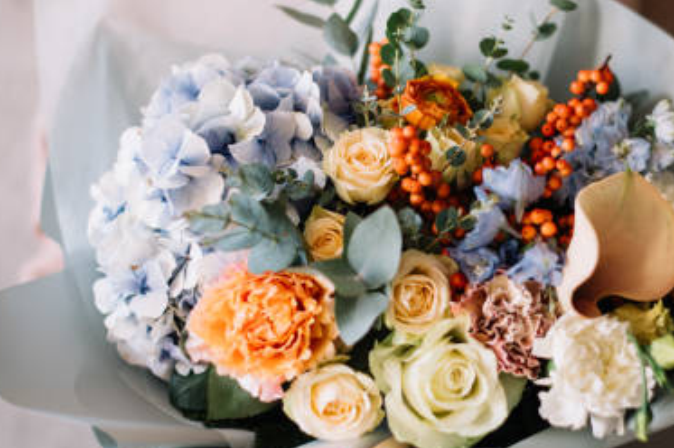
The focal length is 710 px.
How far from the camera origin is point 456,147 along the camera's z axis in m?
0.47

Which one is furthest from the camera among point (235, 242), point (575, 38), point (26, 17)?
point (26, 17)

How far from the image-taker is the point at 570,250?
1.44 ft

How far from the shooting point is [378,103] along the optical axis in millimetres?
541

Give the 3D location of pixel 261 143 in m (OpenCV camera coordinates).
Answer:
(-0.05, -0.06, 0.50)

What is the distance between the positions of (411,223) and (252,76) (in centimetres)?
18

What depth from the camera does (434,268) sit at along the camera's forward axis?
18.9 inches

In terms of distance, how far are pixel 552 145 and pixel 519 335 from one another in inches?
5.6

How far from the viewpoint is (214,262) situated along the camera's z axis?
503 mm

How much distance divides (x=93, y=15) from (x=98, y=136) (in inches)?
4.0

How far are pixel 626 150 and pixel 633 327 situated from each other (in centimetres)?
12

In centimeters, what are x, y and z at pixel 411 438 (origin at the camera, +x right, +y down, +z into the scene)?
(5, 15, 49)

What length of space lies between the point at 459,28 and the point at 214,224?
0.30m

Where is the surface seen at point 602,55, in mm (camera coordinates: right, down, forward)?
(233, -148, 598)

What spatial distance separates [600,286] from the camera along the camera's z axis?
465mm

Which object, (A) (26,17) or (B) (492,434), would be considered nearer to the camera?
(B) (492,434)

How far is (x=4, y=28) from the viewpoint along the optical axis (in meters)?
1.14

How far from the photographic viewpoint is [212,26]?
2.13ft

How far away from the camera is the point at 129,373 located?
598 millimetres

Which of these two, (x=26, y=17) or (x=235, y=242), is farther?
(x=26, y=17)

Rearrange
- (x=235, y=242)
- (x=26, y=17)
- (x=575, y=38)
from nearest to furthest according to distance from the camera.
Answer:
(x=235, y=242)
(x=575, y=38)
(x=26, y=17)

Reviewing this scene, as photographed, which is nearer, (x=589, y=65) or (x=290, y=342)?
(x=290, y=342)

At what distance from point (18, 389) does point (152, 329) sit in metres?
0.10
